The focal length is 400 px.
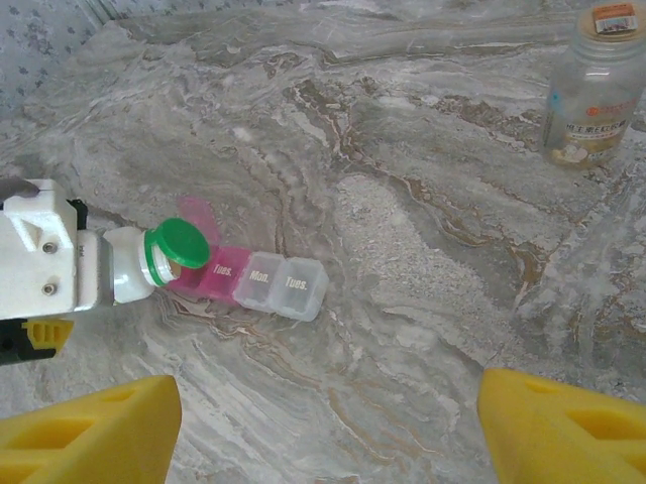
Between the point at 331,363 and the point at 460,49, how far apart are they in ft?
1.081

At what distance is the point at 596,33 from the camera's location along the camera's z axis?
0.705 ft

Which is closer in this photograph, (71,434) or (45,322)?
(71,434)

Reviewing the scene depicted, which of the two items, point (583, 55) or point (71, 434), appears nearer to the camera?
point (71, 434)

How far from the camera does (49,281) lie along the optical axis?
0.607ft

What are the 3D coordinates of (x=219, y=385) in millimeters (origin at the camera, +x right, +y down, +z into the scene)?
(-69, 95, 260)

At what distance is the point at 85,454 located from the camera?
0.060 metres

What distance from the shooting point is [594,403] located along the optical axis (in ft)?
0.236

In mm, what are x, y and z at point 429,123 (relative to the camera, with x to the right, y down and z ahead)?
(92, -104, 343)

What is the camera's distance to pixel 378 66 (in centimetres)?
40.9

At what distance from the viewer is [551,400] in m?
0.073

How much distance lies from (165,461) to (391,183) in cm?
26.5

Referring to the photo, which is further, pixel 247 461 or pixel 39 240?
pixel 247 461

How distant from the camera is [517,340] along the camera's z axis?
0.745 feet

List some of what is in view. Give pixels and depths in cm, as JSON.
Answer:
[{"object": "pill case", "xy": [263, 282], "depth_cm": 26.8}]

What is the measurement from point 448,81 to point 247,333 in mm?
289

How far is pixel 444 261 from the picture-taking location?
26.7cm

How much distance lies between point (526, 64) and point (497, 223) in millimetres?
180
